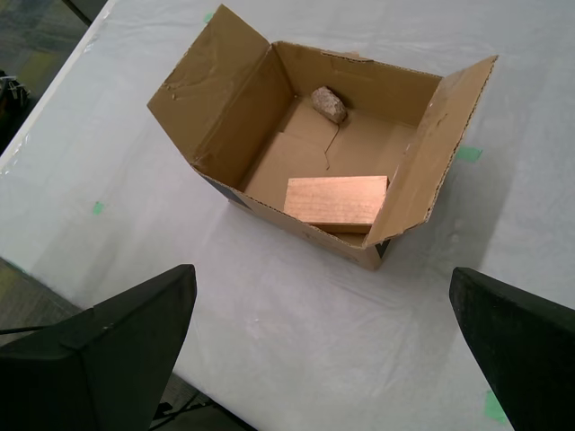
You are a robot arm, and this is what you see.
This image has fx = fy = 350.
The camera is separated from the spot at pixel <464, 245> by 15.6 in.
The range from the camera to the spot at pixel <395, 241> is 16.5 in.
Judging by eye, the spot at pixel <421, 38> is 20.3 in from the camera.
The distance from the camera to the spot at pixel <137, 229> is 21.9 in.
Along the camera's viewing axis, the spot at pixel <132, 345> is 2.8 in out.
